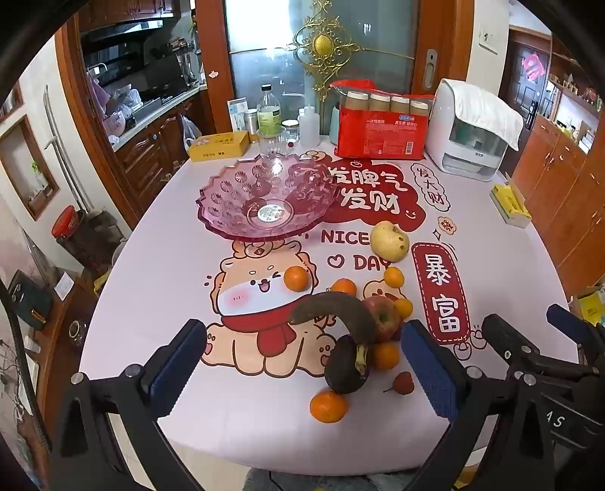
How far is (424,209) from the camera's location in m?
0.489

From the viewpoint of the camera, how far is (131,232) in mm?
1212

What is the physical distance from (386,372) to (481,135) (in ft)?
2.270

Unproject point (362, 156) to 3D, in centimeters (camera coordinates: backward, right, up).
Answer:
(-60.5, 17.4, 28.5)

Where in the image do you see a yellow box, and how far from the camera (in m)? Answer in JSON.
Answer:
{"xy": [219, 145], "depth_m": 0.617}

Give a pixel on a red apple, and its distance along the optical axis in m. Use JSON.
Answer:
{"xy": [384, 317], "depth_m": 0.282}

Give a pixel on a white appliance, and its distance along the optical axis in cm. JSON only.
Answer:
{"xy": [473, 132], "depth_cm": 46.4}

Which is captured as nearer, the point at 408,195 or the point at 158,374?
the point at 158,374

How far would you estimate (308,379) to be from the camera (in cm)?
28.6

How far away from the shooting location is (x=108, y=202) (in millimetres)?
1010

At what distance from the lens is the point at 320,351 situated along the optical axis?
12.21 inches

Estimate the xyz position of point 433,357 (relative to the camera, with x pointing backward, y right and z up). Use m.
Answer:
(-0.078, 0.054, -0.041)

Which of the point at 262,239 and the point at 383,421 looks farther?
the point at 262,239

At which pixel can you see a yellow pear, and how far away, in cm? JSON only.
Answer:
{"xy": [390, 242], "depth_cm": 36.1}

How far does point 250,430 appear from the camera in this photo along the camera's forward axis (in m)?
0.241

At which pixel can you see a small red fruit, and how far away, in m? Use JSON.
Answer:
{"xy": [403, 383], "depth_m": 0.252}

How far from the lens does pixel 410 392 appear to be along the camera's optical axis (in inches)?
9.79

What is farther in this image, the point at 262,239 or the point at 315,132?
the point at 315,132

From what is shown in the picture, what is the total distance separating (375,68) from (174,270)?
0.805 metres

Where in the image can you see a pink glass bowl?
[267, 200]

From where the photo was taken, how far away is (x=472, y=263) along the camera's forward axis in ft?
1.287

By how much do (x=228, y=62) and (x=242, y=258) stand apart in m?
0.658

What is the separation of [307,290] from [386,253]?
0.472 ft
